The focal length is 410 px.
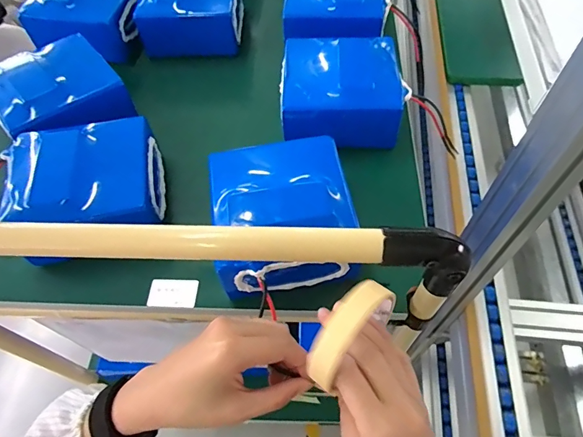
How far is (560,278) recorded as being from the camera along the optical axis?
4.189 ft

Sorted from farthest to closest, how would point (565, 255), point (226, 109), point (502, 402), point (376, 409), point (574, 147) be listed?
1. point (565, 255)
2. point (502, 402)
3. point (226, 109)
4. point (574, 147)
5. point (376, 409)

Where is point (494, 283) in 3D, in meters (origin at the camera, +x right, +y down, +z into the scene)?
(0.422, 0.135, 0.846)

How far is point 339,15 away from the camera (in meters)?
0.603

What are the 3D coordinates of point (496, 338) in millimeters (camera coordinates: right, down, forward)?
(387, 226, 767)

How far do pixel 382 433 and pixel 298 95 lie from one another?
378 mm

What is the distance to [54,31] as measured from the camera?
0.622m

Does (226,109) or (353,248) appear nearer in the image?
(353,248)

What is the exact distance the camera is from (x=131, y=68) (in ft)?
2.197

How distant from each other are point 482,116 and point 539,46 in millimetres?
1016

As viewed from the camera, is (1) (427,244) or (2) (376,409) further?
(1) (427,244)

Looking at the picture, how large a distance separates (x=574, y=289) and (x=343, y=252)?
1249 millimetres

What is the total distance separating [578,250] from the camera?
1.292 m

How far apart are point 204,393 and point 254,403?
43mm

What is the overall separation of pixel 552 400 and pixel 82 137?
1277 millimetres

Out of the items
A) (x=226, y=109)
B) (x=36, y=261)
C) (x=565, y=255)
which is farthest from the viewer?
(x=565, y=255)

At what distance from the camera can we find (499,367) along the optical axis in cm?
74.1

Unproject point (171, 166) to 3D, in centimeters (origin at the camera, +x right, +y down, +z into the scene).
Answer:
(-15.6, -6.8, 53.5)

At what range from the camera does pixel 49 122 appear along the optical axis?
510mm

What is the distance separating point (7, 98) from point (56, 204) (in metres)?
0.224

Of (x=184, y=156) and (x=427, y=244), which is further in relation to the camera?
(x=184, y=156)

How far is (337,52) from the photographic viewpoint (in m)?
0.526

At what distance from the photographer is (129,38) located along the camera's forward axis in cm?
66.9
